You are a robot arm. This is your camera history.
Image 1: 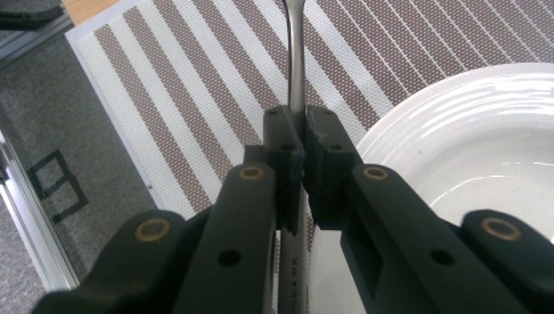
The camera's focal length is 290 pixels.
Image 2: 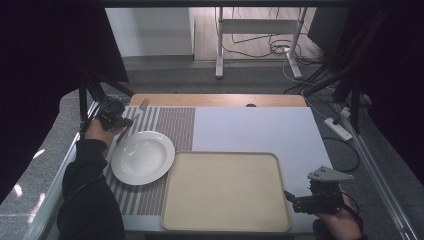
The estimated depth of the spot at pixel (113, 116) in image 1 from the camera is 0.18 m.
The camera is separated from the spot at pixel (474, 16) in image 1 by 0.18 m.
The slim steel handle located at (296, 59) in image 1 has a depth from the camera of 0.12 m.
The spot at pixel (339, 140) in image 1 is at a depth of 0.09 m.
